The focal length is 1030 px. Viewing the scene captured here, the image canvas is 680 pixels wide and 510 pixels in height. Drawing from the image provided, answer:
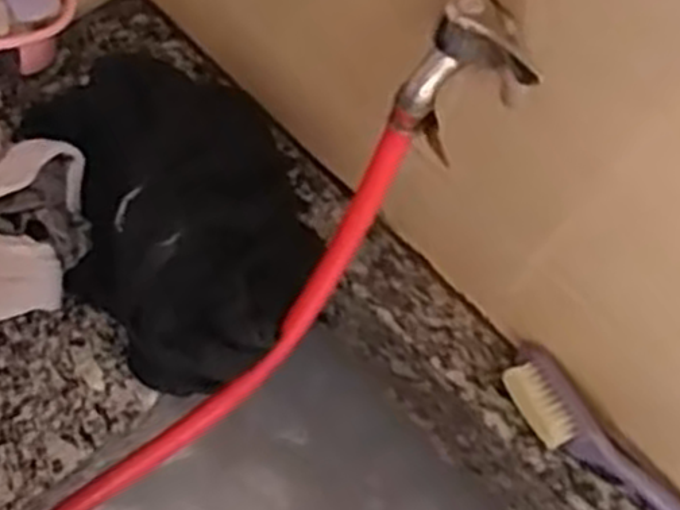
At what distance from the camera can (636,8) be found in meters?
0.560

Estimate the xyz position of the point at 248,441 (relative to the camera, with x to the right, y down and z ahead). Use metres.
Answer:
(-0.080, 0.164, 0.900)

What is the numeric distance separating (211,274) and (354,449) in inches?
10.78

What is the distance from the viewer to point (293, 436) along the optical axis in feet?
3.001

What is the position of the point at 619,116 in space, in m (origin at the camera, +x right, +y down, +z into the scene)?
(0.150, -0.076, 0.615)

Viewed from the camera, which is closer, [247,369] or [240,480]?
[247,369]

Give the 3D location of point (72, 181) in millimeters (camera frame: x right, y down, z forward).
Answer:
(-207, -58, 780)

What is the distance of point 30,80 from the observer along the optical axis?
848mm

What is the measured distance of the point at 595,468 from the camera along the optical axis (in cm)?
80.4

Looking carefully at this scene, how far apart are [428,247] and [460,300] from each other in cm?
4.9

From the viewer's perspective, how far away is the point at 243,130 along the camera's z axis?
796 millimetres

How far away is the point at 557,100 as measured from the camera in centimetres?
62.9

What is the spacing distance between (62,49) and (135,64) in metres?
0.105

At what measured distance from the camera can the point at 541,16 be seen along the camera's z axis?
586mm

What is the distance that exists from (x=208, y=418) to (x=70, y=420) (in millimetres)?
109

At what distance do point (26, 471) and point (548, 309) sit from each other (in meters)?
0.392

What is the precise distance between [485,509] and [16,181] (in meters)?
0.498

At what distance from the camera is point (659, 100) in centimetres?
59.3

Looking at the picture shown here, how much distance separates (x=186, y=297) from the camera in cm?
72.2

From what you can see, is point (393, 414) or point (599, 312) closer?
point (599, 312)
